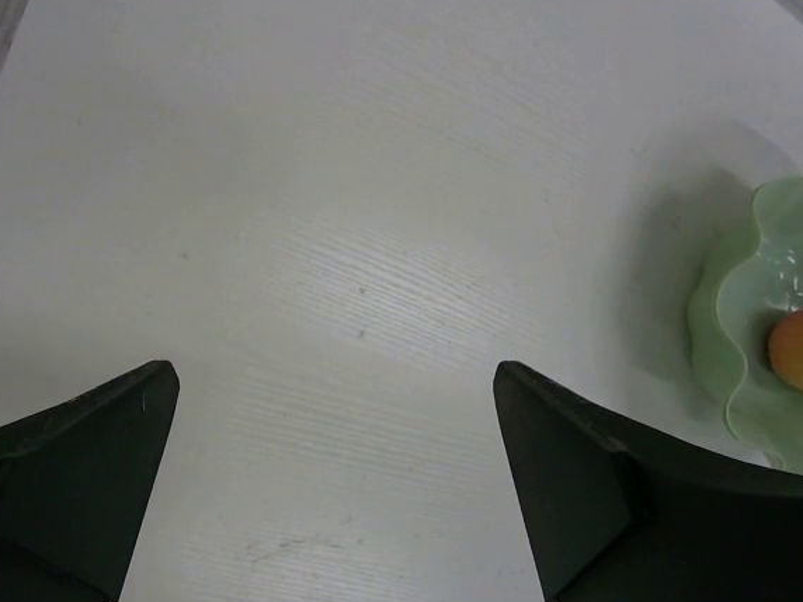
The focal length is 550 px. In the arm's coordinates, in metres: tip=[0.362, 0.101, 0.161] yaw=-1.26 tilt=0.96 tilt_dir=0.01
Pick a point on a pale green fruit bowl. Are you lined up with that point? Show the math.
Pale green fruit bowl: at (755, 278)
Spot straight below the gripper: (235, 350)
Gap right in the image ≈ 0.401 m
Gap up in the image ≈ 0.046 m
Image right, in the arm's axes = (cos(yaw), sin(yaw)) = (cos(-1.26), sin(-1.26)) = (0.306, -0.952)
Image up, in the arm's axes = (-sin(yaw), cos(yaw)) = (0.952, 0.306)
Move = gap right × image right + gap up × image up = 0.401 × (0.306, -0.952) + 0.046 × (0.952, 0.306) = (0.166, -0.368) m
Target = tip + move = (0.362, 0.101) + (0.166, -0.368) = (0.528, -0.267) m
Distance to move = √(0.166² + (-0.368)²) = 0.404 m
Lined up (within 0.02 m)? 0.404 ≥ 0.02, so no
